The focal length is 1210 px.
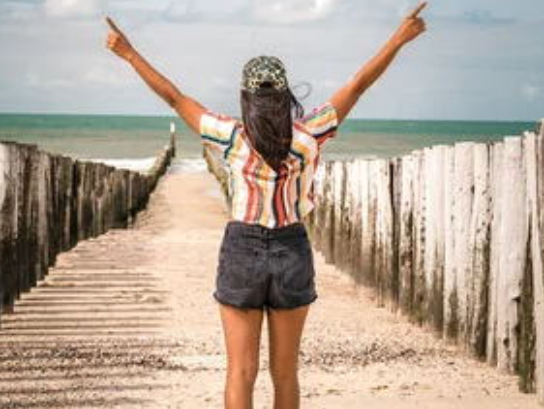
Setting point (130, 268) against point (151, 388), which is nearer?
point (151, 388)

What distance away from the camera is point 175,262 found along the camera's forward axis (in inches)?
662

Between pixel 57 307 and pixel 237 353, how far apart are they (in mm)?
6984

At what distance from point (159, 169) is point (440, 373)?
41225mm

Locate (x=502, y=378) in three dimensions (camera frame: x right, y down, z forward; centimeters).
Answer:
(150, 113, 799)

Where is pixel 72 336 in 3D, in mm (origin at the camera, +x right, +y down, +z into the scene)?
(-1652, 1090, 10019)

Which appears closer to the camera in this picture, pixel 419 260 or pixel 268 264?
pixel 268 264

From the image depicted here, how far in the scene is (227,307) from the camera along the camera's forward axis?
520cm

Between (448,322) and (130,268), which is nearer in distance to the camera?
(448,322)

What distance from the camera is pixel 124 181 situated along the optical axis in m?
28.1

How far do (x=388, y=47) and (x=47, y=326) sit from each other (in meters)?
5.92

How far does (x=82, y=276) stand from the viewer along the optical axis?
50.4ft

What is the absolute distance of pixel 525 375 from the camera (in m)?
7.52

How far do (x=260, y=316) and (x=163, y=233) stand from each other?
18.0 m

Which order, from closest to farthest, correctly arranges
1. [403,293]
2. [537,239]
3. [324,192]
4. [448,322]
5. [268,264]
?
[268,264]
[537,239]
[448,322]
[403,293]
[324,192]

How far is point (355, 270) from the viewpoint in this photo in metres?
15.0

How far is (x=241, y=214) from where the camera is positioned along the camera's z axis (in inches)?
203

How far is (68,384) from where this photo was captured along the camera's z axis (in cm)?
778

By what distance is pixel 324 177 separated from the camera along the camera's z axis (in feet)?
65.5

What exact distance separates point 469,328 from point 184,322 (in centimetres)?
298

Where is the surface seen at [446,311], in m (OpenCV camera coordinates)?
(1.37, 0.84, 9.62)

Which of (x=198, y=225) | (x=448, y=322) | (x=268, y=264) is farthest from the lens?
(x=198, y=225)

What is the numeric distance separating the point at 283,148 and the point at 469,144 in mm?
4065
